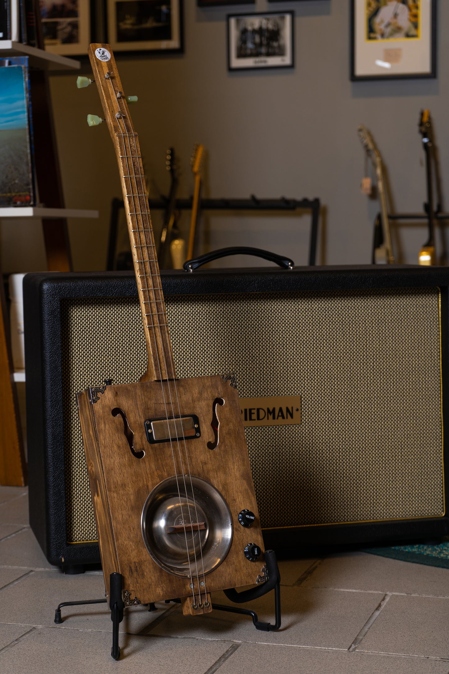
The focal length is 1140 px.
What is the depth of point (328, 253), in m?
3.837
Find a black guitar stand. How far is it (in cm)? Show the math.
Position in the image: (230, 594)
Opposite edges: (54, 616), (278, 592)
Span in the image = sqrt((278 - 54)**2 + (616 - 592)**2) = 225 px
Real span ~ 35.5 cm
Distance = focal length * real span / span in the image = 1140 * 35.5 / 225 = 179.9 cm
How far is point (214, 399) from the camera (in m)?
1.834
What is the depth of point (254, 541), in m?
1.811
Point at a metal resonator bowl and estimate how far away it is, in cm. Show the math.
Position in the image: (190, 513)
Opposite edges: (174, 476), (197, 575)
Span in the image = sqrt((197 - 174)**2 + (575 - 476)**2) = 102 px
Real span ~ 15.7 cm
Distance = focal length * real span / span in the image = 1140 * 15.7 / 102 = 175.5 cm
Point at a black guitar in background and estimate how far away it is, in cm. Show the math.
Position in the image: (429, 182)
Opposite edges: (427, 110), (429, 265)
Span in the image = sqrt((429 - 427)**2 + (265 - 110)**2) = 155 px
Real span ~ 48.6 cm
Distance = focal length * real span / span in the image = 1140 * 48.6 / 155 = 357.4 cm
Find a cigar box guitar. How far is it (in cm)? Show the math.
Position in the image: (163, 436)
Opposite edges: (106, 44), (191, 611)
Span in the image = sqrt((191 - 106)**2 + (611 - 44)**2) = 573 px
Real span ~ 89.6 cm
Distance = focal length * real span / span in the image = 1140 * 89.6 / 573 = 178.3 cm
